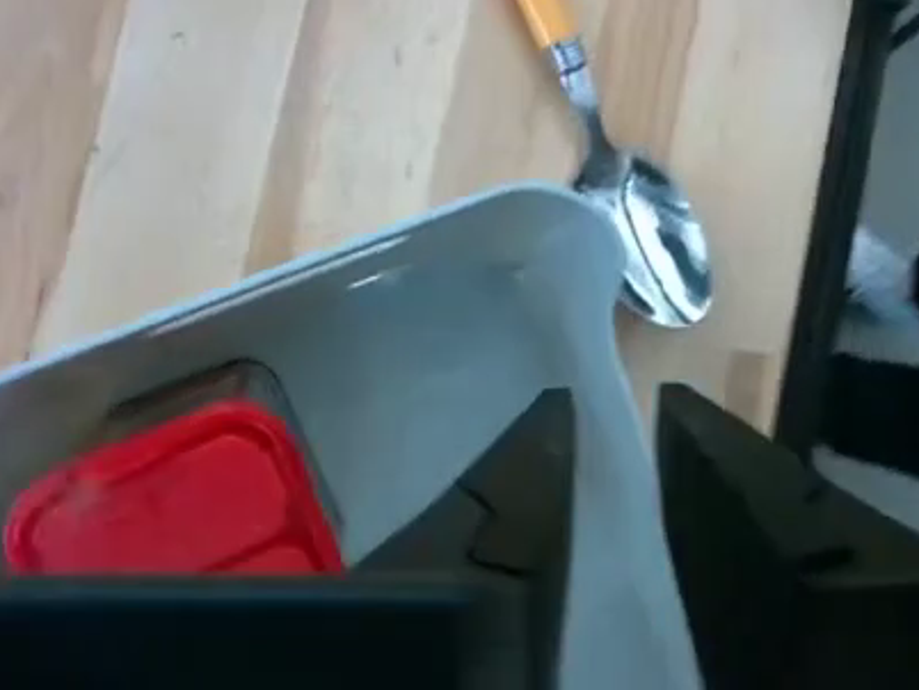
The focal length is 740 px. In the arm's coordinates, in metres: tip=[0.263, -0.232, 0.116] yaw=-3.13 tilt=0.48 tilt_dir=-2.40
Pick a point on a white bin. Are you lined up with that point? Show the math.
White bin: at (421, 325)
Spot straight below the gripper: (433, 336)
Offset right in the image ≈ -0.003 m
Offset up in the image ≈ 0.004 m
Image right, in the arm's axes = (cos(yaw), sin(yaw)) = (cos(-3.13), sin(-3.13)) = (-1.000, -0.012)
Image up, in the arm's axes = (-sin(yaw), cos(yaw)) = (0.012, -1.000)
Move = offset right * image right + offset up * image up = -0.003 * (-1.000, -0.012) + 0.004 * (0.012, -1.000) = (0.003, -0.004) m
Goal = tip + move = (0.263, -0.232) + (0.003, -0.004) = (0.266, -0.236) m
Length of the move = sqrt(0.003^2 + (-0.004)^2) = 0.005 m
Lined up (within 0.02 m)? 0.005 < 0.02, so yes
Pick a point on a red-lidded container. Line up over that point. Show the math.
Red-lidded container: at (188, 499)
Spot straight below the gripper: (433, 336)
Offset right in the image ≈ -0.061 m
Offset up in the image ≈ -0.018 m
Image right, in the arm's axes = (cos(yaw), sin(yaw)) = (cos(-3.13), sin(-3.13)) = (-1.000, -0.012)
Image up, in the arm's axes = (-sin(yaw), cos(yaw)) = (0.012, -1.000)
Move = offset right * image right + offset up * image up = -0.061 * (-1.000, -0.012) + (-0.018) * (0.012, -1.000) = (0.061, 0.019) m
Goal = tip + move = (0.263, -0.232) + (0.061, 0.019) = (0.324, -0.213) m
Length of the move = sqrt(0.061^2 + 0.019^2) = 0.064 m
Already lined up (within 0.02 m)? 0.064 >= 0.02, so no
